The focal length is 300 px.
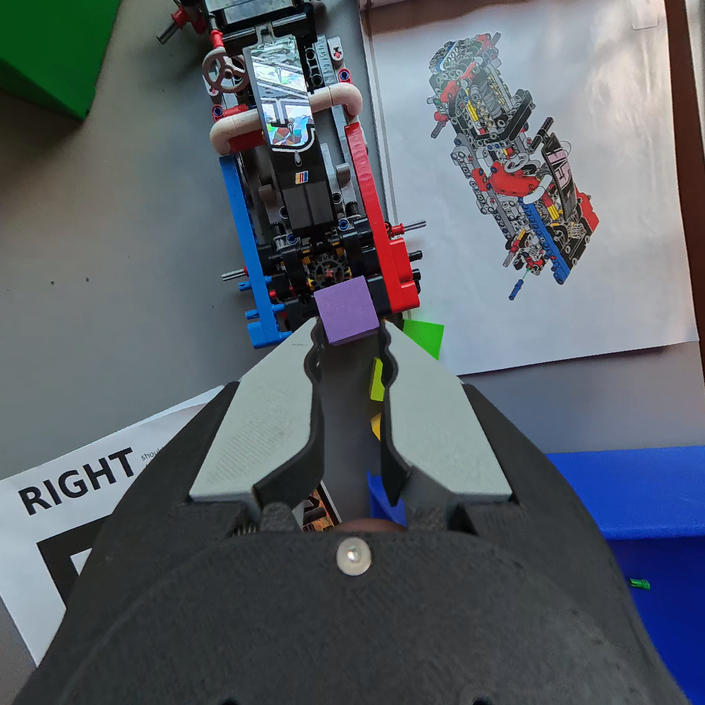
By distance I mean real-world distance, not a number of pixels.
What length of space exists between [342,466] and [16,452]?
0.783ft

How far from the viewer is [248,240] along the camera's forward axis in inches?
6.28

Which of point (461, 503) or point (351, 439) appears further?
point (351, 439)

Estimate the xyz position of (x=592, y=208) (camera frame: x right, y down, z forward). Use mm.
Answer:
(162, -98, 200)

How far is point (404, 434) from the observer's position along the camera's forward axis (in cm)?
7.7

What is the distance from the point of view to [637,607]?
218 millimetres

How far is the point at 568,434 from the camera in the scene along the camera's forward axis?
21.3 cm

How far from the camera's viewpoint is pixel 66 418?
21.5 cm

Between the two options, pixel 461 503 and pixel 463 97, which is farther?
pixel 463 97

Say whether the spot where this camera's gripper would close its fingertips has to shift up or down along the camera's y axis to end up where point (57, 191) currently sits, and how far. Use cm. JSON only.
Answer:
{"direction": "up", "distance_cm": 9.8}

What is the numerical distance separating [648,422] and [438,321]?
16.9 cm

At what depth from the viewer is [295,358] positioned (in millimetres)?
106

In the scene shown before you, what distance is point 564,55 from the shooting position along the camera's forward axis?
0.191 metres

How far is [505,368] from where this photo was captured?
208 mm

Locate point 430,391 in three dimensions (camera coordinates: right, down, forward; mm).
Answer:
(24, 12, 92)

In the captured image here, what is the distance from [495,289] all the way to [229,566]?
0.211m

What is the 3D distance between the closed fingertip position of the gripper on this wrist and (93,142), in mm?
225

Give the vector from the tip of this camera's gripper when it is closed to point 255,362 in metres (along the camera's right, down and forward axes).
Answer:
(-0.069, 0.021, 0.059)

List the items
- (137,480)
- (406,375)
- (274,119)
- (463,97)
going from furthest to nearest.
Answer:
1. (463,97)
2. (274,119)
3. (406,375)
4. (137,480)

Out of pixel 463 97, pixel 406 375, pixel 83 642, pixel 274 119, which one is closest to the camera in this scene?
pixel 83 642

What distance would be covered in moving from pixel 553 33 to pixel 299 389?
0.917 ft

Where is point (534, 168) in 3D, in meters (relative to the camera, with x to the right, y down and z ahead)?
(0.122, -0.123, 0.198)

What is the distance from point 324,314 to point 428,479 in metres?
0.091

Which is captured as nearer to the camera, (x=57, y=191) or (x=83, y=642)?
(x=83, y=642)

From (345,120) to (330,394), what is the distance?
7.13 inches

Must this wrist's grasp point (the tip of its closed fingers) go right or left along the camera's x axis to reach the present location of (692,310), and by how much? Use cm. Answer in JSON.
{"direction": "right", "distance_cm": 23.0}

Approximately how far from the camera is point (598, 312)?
0.204 metres
